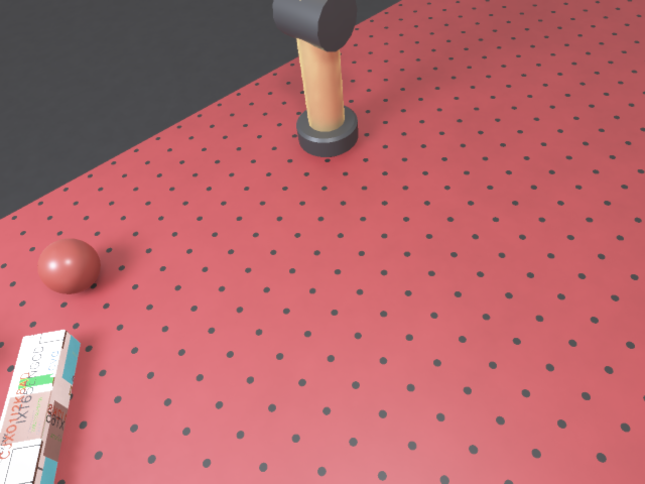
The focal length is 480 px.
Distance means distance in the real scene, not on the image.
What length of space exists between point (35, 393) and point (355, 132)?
1.635 ft

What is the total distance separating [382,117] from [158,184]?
1.148ft

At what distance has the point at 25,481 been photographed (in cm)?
42.4

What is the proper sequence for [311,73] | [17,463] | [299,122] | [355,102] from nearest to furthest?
[17,463], [311,73], [299,122], [355,102]

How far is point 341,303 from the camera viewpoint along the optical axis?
54.4 centimetres

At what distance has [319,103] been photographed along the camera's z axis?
637 mm

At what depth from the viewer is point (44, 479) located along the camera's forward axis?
17.37 inches

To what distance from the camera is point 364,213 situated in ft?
2.040

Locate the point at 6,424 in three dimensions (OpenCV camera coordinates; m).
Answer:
(-0.303, 0.174, 0.458)

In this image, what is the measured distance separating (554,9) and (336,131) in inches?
20.85

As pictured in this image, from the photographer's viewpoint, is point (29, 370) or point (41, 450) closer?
point (41, 450)

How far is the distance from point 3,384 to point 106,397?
12.4cm

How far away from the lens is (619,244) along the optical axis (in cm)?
55.6

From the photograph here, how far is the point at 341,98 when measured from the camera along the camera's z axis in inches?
25.53

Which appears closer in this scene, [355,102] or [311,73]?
[311,73]

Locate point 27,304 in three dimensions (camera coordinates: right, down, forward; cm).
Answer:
(-36.1, 7.6, 58.5)

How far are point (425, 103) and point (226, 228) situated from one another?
370mm

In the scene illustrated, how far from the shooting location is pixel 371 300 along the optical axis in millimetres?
541

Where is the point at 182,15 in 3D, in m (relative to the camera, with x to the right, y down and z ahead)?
(-0.693, -1.123, 2.370)

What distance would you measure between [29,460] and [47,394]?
61mm

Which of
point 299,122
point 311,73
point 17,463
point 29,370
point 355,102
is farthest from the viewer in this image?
point 355,102

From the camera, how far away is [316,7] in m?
0.524

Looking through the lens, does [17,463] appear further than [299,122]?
No
